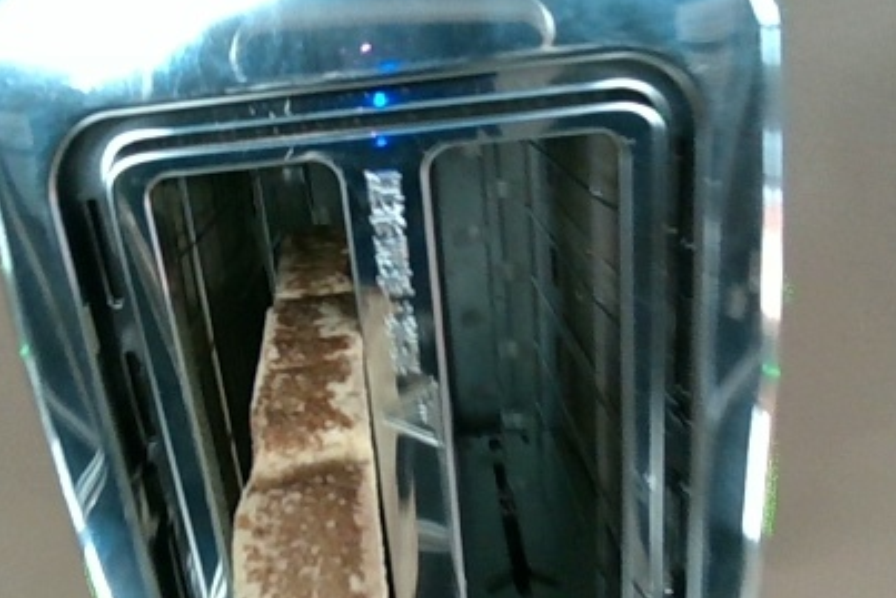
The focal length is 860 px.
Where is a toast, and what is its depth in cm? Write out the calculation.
Pixel: (312, 552)
Edges: (231, 559), (382, 555)
Size in pixels = √((382 - 231)² + (559 - 555)²) = 151 px
Actual size ≈ 2.4 cm
Distance from the camera = focal length × actual size / size in pixels = 860 × 2.4 / 151 = 13.7 cm
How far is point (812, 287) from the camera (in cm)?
35.8
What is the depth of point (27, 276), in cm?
17.0
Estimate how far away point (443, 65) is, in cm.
15.2
